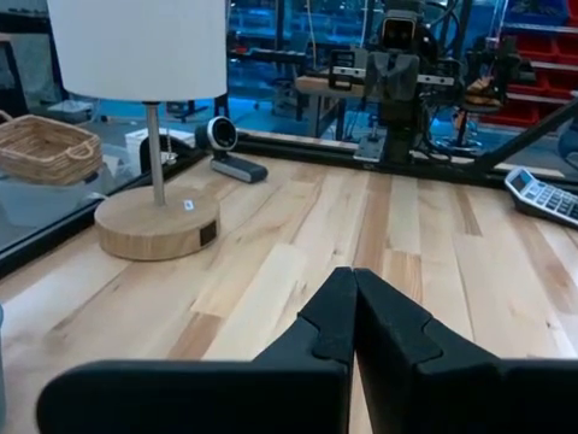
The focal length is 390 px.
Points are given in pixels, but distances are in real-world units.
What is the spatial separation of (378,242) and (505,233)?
0.500 ft

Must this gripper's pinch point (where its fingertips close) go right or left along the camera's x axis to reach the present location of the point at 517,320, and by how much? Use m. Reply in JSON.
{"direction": "right", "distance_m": 0.169}

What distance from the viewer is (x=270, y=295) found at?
1.086 ft

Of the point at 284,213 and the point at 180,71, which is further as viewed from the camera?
the point at 284,213

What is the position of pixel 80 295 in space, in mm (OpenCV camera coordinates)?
(-170, 64, 329)

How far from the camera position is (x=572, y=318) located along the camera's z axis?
1.001ft

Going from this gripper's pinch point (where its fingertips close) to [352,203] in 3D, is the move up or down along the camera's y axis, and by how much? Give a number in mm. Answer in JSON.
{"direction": "up", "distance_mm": 37}

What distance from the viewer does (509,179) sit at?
0.534 meters

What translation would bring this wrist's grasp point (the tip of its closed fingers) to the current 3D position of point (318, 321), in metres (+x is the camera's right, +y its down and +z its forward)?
(-0.013, -0.001, -0.036)

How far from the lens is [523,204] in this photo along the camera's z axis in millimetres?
477

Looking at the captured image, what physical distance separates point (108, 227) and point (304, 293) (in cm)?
19.1

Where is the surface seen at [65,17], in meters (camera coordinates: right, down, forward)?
(-0.175, -0.157, 0.319)

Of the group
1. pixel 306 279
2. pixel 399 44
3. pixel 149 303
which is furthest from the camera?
pixel 399 44

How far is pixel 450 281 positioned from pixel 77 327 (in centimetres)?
31.0

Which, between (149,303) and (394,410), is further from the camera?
(149,303)

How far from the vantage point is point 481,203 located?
1.596 ft

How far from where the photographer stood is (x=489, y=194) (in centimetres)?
50.8

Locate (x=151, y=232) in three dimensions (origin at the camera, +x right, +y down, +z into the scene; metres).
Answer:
(-0.126, 0.014, 0.368)

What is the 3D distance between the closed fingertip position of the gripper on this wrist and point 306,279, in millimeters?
245

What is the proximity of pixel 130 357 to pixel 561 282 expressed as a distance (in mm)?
376

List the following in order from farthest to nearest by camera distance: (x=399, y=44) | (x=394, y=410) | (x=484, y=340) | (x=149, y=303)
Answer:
(x=399, y=44), (x=149, y=303), (x=484, y=340), (x=394, y=410)

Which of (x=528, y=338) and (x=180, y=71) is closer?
(x=528, y=338)

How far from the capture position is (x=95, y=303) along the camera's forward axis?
1.055 feet

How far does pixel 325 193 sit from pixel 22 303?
331 millimetres

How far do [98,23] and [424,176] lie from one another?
440mm

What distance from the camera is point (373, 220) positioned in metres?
0.445

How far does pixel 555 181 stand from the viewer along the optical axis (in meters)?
0.588
